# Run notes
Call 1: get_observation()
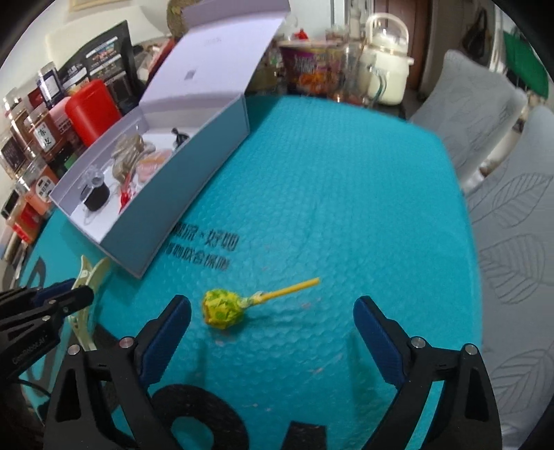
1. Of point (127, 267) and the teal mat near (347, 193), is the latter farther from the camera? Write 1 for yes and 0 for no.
1
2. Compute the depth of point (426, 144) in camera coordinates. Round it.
21 cm
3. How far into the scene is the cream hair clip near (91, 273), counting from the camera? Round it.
14 cm
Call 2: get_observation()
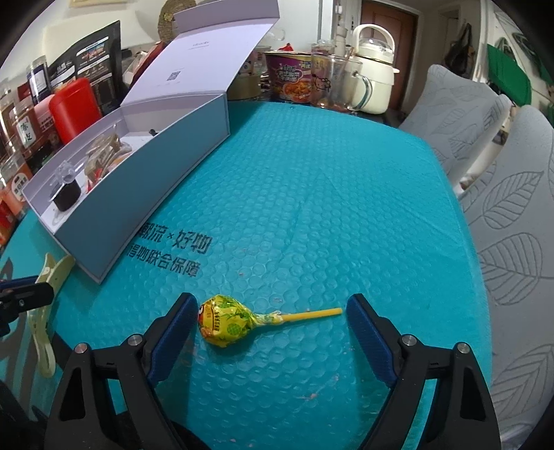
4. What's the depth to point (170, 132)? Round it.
15 cm
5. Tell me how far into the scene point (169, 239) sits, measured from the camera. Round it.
15 cm
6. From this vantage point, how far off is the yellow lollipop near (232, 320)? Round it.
9 cm
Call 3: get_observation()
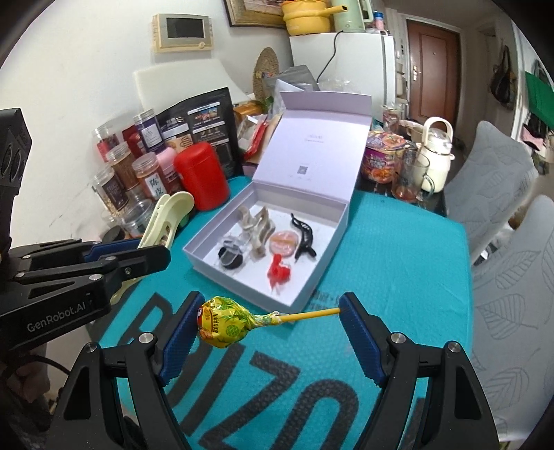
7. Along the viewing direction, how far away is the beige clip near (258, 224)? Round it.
40 cm
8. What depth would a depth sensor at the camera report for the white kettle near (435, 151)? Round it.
37 cm
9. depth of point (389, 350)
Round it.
7 cm
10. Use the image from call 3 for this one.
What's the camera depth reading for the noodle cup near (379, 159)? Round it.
44 cm
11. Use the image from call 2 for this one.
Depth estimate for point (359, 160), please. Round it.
20 cm
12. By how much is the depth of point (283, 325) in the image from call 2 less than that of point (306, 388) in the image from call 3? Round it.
12 cm
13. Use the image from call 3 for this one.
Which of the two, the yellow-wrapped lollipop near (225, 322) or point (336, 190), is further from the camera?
point (336, 190)
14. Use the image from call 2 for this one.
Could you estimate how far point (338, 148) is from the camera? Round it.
22 cm
